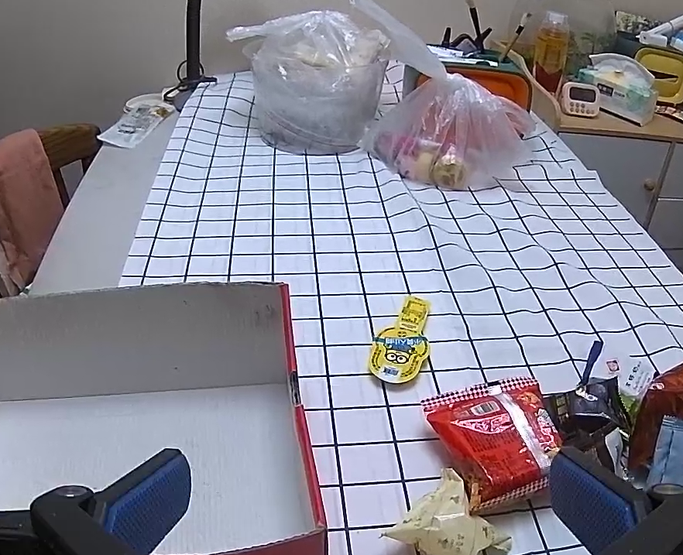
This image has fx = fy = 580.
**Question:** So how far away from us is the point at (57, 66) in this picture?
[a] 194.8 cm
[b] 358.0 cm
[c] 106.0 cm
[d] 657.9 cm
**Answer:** [c]

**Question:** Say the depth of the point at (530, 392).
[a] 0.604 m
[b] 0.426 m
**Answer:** [b]

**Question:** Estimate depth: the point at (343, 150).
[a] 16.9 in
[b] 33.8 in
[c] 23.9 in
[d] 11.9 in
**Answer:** [b]

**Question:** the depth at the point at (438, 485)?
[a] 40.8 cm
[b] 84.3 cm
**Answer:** [a]

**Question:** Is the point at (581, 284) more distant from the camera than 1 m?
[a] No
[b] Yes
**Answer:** [a]

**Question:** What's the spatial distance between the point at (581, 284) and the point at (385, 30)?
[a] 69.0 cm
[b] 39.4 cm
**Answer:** [b]

